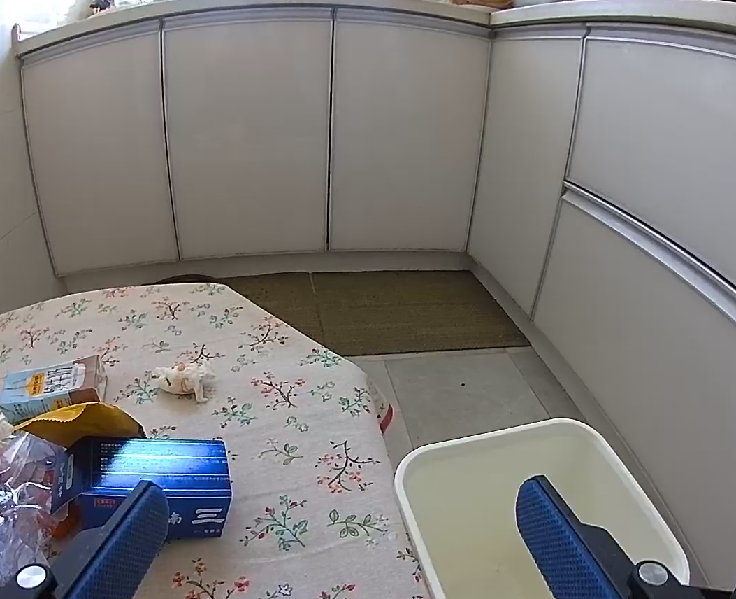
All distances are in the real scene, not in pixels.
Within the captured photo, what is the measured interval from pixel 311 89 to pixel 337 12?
0.208 metres

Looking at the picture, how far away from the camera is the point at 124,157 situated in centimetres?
91.5

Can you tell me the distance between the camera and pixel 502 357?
36.91 inches

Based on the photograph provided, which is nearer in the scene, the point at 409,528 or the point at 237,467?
the point at 409,528

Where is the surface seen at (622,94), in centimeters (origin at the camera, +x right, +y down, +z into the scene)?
(41.7, -35.4, 56.3)

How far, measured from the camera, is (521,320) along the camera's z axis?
101.6 cm

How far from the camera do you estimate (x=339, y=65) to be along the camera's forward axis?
0.928 m

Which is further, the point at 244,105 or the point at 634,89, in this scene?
the point at 244,105

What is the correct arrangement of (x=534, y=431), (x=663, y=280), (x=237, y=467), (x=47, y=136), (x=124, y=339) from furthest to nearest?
(x=47, y=136) > (x=663, y=280) > (x=124, y=339) > (x=534, y=431) > (x=237, y=467)

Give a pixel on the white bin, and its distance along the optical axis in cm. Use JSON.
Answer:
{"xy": [479, 551], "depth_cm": 43.9}

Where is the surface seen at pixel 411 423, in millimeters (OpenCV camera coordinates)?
(78, 218, 741)

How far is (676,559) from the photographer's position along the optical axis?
24.4cm

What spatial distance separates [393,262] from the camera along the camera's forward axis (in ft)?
4.069

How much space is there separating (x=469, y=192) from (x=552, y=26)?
53.7 centimetres

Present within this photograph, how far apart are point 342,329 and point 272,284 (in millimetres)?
283

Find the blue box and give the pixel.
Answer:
(155, 479)

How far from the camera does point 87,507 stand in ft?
0.675

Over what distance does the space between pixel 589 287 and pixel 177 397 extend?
679 millimetres

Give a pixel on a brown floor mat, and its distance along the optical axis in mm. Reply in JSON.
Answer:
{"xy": [386, 311], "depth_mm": 1072}

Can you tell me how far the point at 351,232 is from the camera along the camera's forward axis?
1.154 meters
